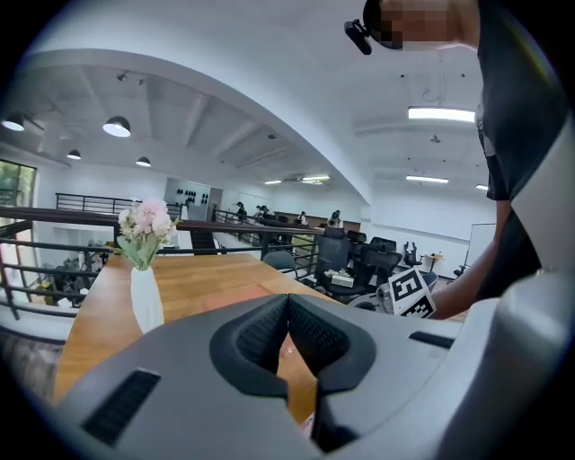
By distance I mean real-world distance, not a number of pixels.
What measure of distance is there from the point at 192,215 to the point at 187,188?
1.291m

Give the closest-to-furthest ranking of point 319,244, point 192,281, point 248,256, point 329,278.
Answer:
point 192,281 < point 248,256 < point 329,278 < point 319,244

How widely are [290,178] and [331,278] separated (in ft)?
17.993

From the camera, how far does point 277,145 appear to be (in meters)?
4.392

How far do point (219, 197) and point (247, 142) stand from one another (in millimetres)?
3082

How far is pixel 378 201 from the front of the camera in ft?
16.044

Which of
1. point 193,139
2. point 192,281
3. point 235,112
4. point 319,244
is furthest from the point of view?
point 193,139

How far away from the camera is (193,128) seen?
11.443 ft

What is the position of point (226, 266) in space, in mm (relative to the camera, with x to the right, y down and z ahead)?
(-402, 244, 838)

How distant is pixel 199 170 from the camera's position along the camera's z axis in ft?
17.373

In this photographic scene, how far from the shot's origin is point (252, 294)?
48.2cm

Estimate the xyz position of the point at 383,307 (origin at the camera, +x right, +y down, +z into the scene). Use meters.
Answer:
(0.191, 0.157, 0.217)

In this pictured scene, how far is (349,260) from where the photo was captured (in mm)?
2536

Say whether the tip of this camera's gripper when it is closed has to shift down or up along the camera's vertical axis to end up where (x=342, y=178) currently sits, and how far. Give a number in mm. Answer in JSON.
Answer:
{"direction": "up", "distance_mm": 1243}

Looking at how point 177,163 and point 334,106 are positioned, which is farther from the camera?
point 177,163

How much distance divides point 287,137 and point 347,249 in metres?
1.919

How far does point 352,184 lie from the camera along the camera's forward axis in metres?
3.210

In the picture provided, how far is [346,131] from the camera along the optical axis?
2.645 metres

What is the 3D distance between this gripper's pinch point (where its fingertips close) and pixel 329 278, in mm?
1847

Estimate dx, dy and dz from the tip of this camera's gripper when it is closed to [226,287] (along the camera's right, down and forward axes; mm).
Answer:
(-310, 233, 502)

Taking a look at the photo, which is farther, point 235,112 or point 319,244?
point 235,112

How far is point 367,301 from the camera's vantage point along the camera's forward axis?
0.253 m

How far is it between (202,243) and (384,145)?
6.702m

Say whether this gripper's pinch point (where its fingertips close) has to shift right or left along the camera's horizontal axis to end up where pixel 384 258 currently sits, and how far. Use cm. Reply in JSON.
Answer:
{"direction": "right", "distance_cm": 129.9}

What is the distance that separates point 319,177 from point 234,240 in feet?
14.352

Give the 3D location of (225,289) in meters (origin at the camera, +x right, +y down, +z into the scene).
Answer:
(-0.296, 0.289, 0.588)

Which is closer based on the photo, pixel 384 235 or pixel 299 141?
pixel 299 141
